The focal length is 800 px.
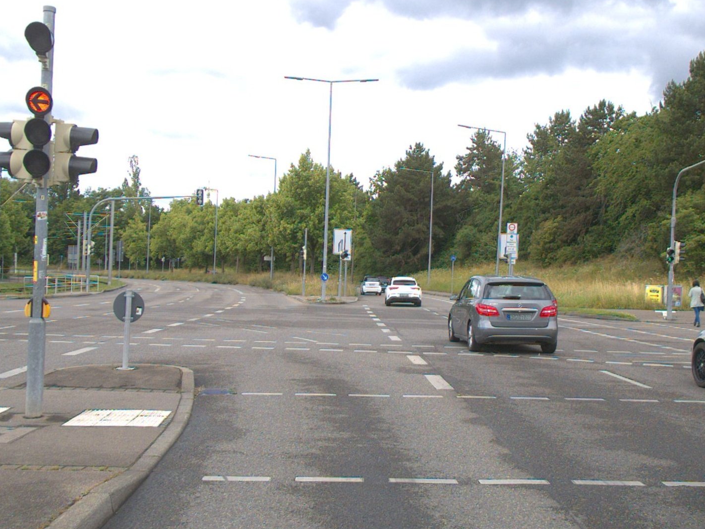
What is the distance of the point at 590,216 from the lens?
230 ft

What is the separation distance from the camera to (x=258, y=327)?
2324 centimetres

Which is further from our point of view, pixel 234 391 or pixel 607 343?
pixel 607 343

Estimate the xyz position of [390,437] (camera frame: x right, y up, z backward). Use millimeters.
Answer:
(356, -1557, -7567)

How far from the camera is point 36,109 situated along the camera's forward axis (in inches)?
303

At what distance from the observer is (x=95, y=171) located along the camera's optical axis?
8.04 meters

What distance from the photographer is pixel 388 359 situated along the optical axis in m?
14.5

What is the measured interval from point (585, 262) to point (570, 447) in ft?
205

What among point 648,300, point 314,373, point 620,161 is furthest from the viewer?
point 620,161

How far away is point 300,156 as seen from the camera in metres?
62.9

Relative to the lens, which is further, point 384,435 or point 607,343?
point 607,343

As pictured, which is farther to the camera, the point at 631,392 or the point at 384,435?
the point at 631,392

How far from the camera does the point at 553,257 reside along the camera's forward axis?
71632 millimetres

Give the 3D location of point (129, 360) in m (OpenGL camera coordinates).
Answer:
(-3.72, -1.53, -13.46)

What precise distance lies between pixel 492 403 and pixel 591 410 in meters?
1.16

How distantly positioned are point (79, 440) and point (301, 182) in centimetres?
5610

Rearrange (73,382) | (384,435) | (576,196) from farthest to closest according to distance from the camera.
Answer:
(576,196) > (73,382) > (384,435)

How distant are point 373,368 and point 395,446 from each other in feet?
18.9

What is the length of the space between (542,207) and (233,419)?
70.5 m

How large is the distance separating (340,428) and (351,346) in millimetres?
9065

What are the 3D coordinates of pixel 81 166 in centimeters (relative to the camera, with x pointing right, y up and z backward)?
(-265, 91, -793)

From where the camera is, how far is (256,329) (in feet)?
72.3

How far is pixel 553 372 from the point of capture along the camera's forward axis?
12.7 meters
